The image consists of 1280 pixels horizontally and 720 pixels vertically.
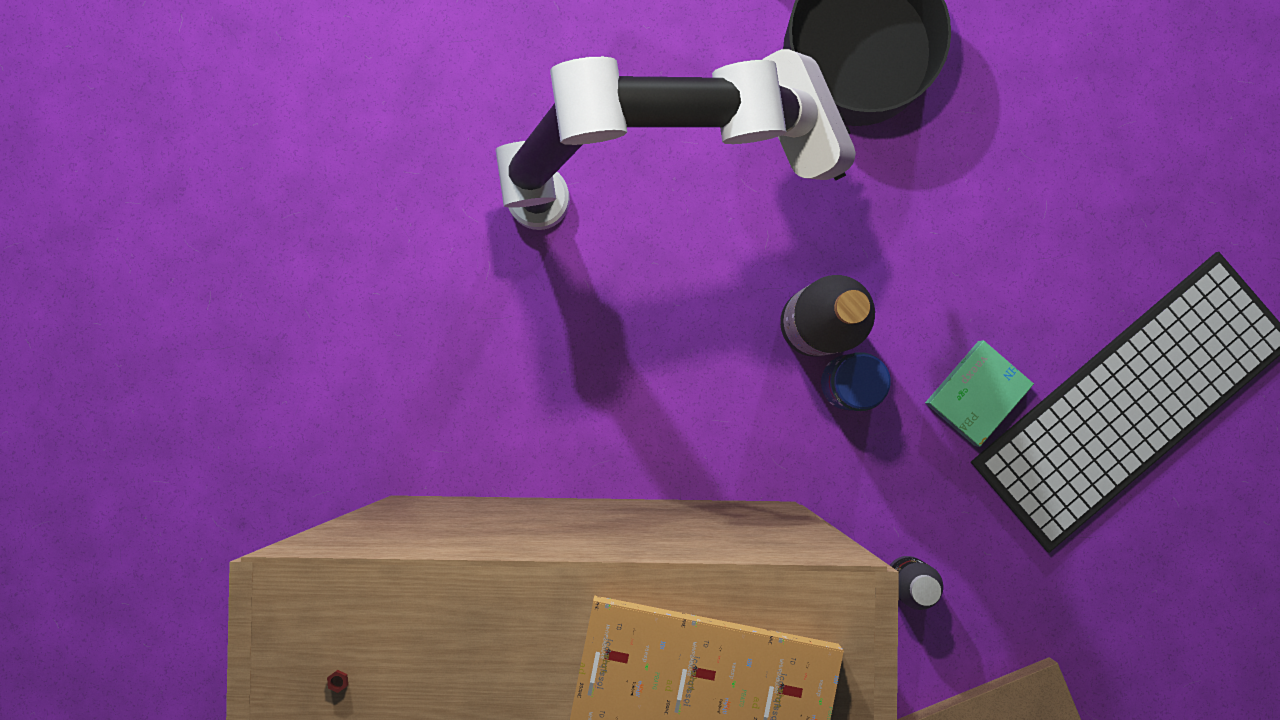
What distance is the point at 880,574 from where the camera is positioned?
40.24 inches

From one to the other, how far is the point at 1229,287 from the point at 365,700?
1076mm

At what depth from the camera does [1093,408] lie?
5.313 feet

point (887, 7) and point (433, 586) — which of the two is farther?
point (887, 7)

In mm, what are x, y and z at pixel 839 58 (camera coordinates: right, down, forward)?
(221, -334, 1641)

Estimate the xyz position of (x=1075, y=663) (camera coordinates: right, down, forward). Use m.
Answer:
(0.480, 0.334, 1.630)

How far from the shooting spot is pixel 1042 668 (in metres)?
1.597

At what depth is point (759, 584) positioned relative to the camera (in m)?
1.023

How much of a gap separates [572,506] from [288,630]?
1.722ft

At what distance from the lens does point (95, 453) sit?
1.636m

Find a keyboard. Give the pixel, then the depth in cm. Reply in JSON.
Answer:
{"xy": [1132, 402], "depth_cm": 161.9}

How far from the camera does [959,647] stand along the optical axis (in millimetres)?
1631

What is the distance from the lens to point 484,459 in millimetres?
1636

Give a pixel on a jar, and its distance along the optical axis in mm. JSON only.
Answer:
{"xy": [856, 381], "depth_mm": 1525}

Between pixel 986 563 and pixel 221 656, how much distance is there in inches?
33.46

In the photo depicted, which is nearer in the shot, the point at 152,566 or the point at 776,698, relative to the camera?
the point at 776,698

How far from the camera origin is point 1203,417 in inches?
63.86

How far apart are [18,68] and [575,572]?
1014 mm

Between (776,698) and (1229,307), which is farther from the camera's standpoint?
(1229,307)
